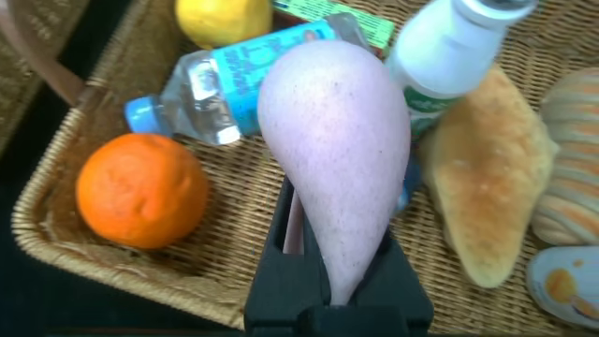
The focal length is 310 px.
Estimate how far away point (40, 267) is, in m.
0.220
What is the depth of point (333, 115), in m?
0.087
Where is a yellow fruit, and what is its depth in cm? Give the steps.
Location: (219, 22)
Edges: (179, 24), (270, 24)
Apparent span = 270 - 179 = 91 px
Physical span ≈ 6.6 cm
Depth = focal length * physical span / apparent span = 310 * 6.6 / 91 = 22.5 cm
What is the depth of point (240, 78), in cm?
19.6
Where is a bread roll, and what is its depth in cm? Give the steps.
Location: (488, 150)
Edges: (445, 225), (545, 127)
Apparent span = sqrt((545 - 445)^2 + (225 - 127)^2) = 140 px
Physical span ≈ 8.7 cm
Depth = focal length * physical span / apparent span = 310 * 8.7 / 140 = 19.3 cm
